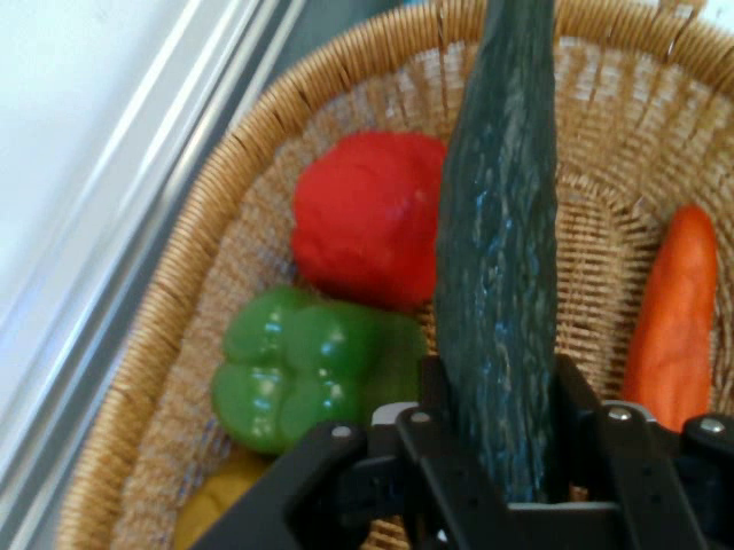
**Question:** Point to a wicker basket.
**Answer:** [229, 159]

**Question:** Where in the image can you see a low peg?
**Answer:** Not visible.

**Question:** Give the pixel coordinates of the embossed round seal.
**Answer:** Not in the image.

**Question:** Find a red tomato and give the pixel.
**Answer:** [367, 212]

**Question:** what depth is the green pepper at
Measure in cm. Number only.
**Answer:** 24.2

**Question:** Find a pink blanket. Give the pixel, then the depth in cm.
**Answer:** Not in the image.

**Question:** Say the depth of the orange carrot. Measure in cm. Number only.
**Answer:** 27.0

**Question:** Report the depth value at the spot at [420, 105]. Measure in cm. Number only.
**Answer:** 32.7

